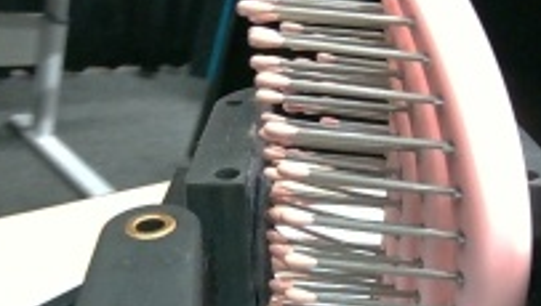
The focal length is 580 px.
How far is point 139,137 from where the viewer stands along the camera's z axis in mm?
1990

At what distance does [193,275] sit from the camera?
0.068m

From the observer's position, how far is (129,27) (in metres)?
2.357

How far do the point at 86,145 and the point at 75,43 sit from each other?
23.17 inches

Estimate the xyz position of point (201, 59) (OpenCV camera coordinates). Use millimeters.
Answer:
(-298, -409, 2578)

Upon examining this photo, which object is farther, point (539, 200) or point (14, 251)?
point (14, 251)

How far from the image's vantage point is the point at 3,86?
2.112 m

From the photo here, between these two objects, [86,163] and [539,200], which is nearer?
[539,200]

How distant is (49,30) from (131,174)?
0.462 m

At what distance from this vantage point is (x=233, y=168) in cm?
8.8

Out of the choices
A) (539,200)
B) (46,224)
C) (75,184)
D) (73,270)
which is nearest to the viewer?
(539,200)

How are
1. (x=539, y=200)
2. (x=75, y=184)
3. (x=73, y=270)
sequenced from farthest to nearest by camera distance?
(x=75, y=184) → (x=73, y=270) → (x=539, y=200)

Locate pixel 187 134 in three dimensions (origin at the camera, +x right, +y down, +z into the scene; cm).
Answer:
(-29.0, -6.6, 210.1)

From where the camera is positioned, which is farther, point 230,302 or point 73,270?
point 73,270

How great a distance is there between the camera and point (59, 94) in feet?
6.988

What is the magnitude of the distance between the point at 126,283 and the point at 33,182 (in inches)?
66.15

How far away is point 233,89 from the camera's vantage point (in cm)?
150.8

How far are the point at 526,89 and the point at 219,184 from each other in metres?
1.156

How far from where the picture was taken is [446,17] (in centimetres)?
9.2

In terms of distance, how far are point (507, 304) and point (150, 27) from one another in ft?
8.043

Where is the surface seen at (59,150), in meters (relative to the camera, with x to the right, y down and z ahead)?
(-0.606, -0.007, 1.728)

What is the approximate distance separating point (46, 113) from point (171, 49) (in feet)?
2.853

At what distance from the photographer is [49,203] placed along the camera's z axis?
1551 mm
